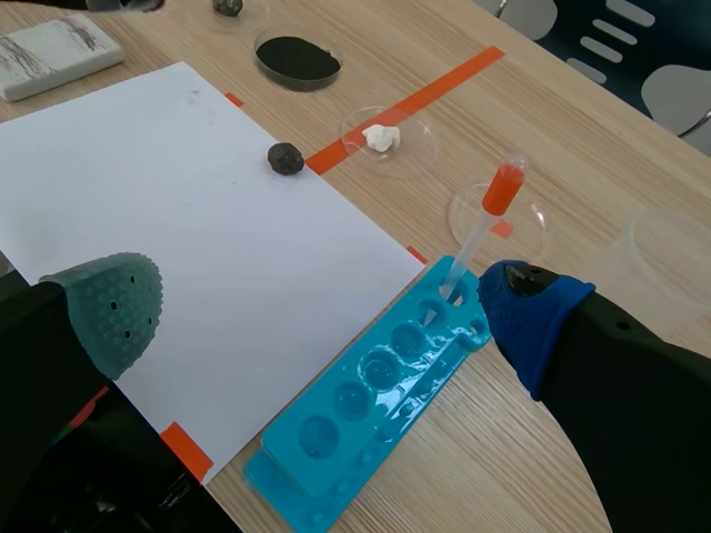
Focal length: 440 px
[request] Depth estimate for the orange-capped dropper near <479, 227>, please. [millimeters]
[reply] approximately 207 mm
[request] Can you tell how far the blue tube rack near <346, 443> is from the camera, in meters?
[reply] approximately 0.198 m
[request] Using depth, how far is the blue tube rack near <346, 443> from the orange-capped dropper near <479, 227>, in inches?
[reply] approximately 4.7 in
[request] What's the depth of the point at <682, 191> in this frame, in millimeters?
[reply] approximately 460 mm
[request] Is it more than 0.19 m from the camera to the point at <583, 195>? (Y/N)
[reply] Y
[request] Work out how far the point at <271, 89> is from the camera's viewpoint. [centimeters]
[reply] approximately 40.9 cm
